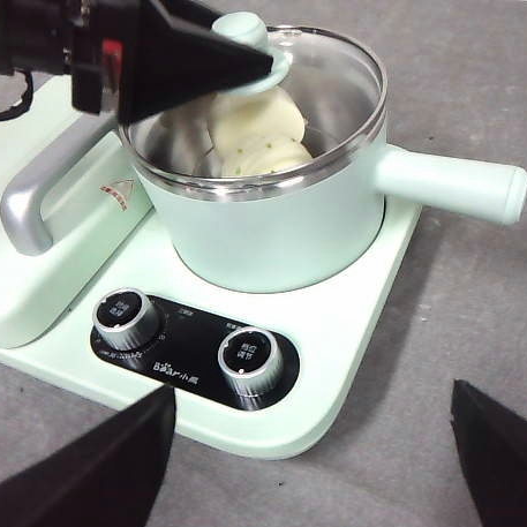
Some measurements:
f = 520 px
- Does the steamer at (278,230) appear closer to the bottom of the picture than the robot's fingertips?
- No.
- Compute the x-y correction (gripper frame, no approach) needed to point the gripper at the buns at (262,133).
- Left: 1.2 inches and up: 1.4 inches.
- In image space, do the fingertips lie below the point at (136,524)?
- No.
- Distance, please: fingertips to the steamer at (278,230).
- Approx. 6.7 inches.
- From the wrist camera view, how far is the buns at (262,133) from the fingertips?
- Approx. 9.6 inches.
